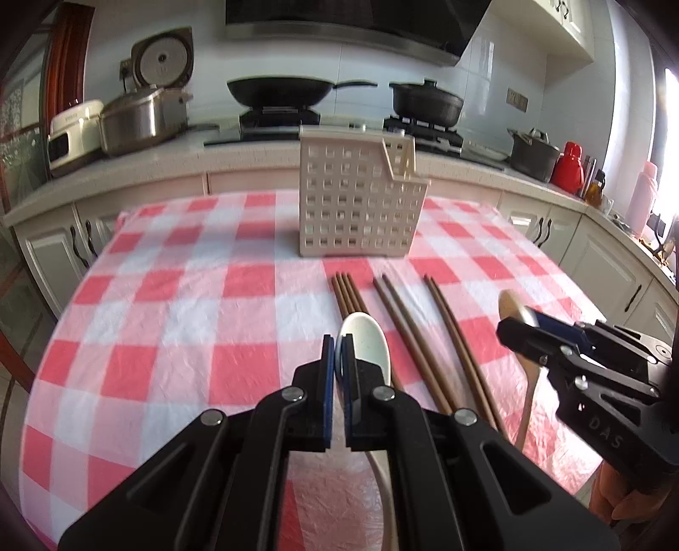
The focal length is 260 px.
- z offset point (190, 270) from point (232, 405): 114 millimetres
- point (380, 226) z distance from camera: 304 millimetres
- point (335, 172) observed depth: 252 millimetres
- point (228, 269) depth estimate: 285 millimetres
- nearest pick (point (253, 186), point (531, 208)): Point (253, 186)
